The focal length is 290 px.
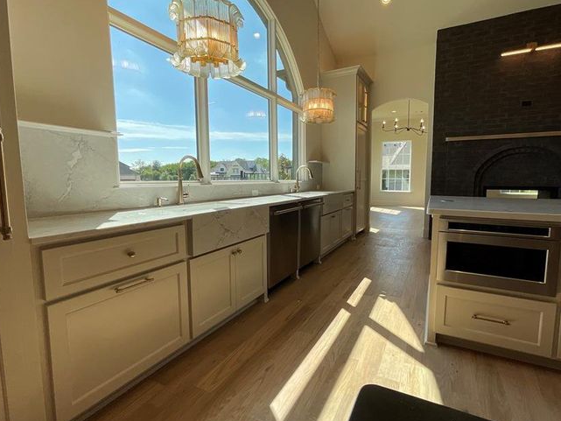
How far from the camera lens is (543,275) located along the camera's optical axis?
1539 millimetres

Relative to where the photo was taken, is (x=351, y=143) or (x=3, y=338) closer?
(x=3, y=338)

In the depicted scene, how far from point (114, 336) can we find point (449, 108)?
18.0 feet

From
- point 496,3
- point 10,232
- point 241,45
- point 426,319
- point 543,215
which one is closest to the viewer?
point 10,232

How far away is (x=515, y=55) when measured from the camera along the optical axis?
168 inches

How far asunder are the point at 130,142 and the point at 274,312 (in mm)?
1756

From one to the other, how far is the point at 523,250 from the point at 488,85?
4.16 m

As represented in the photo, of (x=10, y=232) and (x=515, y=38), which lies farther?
(x=515, y=38)

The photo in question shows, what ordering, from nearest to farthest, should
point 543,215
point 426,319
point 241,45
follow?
point 543,215
point 426,319
point 241,45

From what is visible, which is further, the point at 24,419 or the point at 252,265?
the point at 252,265

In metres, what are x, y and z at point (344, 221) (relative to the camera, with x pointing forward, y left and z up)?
(4.49, -1.02, -0.16)

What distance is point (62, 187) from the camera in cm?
176

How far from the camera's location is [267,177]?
4046 millimetres

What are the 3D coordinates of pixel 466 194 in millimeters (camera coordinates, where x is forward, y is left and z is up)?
(4720, -3164, 272)

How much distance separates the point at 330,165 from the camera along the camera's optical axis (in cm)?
505

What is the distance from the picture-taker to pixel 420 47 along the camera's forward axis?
5067 mm

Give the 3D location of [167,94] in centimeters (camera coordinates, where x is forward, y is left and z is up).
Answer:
(252, 96, 100)

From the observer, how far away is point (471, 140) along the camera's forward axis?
459cm

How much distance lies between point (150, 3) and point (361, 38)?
4109mm

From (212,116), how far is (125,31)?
1.00m

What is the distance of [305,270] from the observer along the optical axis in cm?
342

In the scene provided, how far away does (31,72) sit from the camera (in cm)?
160

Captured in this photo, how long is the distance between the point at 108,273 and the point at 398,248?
398 centimetres
